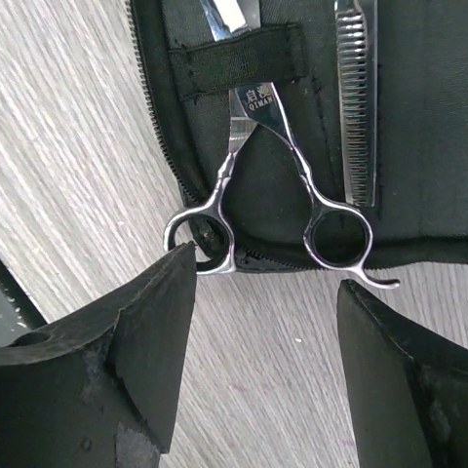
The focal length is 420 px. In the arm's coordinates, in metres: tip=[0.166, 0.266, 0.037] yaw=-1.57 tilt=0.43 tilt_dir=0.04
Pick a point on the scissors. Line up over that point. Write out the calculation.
Scissors: at (259, 107)
Going straight down, the gripper lands at: (263, 260)
Error right in the image ≈ -0.001 m
Error up in the image ≈ 0.058 m
Image right, in the arm's axes = (cos(yaw), sin(yaw)) = (cos(-1.57), sin(-1.57)) = (0.001, -1.000)
Image up, in the arm's axes = (-sin(yaw), cos(yaw)) = (1.000, 0.001)
Move = error right × image right + error up × image up = -0.001 × (0.001, -1.000) + 0.058 × (1.000, 0.001) = (0.058, 0.001) m
New position = tip + move = (0.166, 0.266) + (0.058, 0.001) = (0.224, 0.267) m
Distance to move = √(0.058² + 0.001²) = 0.058 m
Lined up before the move (within 0.02 m)? 0.058 ≥ 0.02, so no
